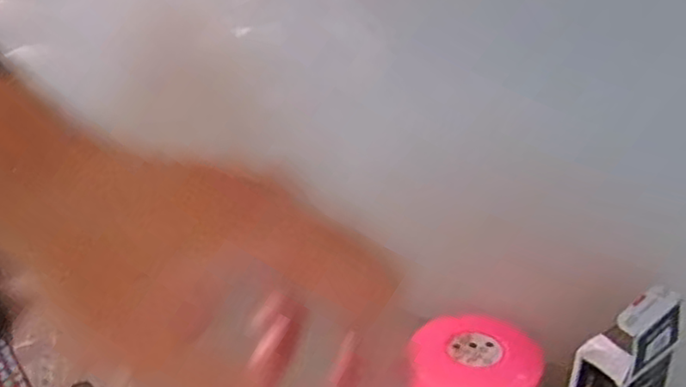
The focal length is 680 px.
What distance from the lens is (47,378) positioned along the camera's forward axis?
1.459 ft

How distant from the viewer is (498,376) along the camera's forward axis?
494 mm

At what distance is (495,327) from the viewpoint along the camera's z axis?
0.541 metres

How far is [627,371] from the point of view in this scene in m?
0.425

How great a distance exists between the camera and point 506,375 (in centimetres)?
49.4

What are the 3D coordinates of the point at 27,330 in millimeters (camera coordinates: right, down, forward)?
(-227, 98, 463)

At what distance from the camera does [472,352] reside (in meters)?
0.517

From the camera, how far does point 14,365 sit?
0.444 meters

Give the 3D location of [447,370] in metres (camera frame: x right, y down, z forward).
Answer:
(0.074, 0.128, 0.498)

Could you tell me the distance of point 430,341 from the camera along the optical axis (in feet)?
1.722

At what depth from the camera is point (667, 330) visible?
17.64 inches
